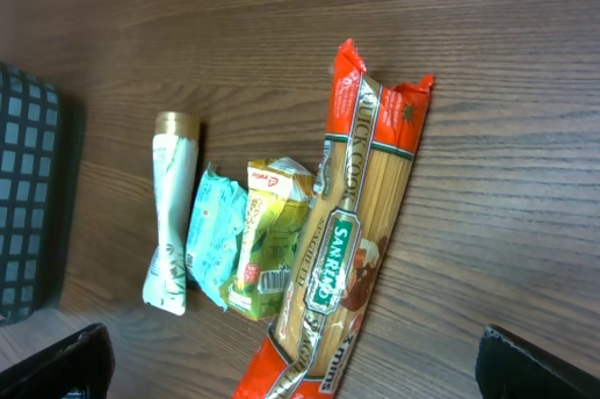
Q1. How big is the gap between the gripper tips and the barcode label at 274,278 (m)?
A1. 0.233 m

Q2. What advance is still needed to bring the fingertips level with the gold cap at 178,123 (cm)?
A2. 32.6 cm

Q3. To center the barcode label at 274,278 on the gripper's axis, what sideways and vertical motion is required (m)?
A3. Left 0.017 m, then down 0.120 m

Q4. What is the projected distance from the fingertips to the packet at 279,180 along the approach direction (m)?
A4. 0.215 m

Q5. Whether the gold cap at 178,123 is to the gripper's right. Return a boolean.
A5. False

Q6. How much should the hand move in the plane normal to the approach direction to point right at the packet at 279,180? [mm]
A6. Left 12 mm, then down 36 mm

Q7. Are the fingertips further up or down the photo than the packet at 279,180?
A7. Down

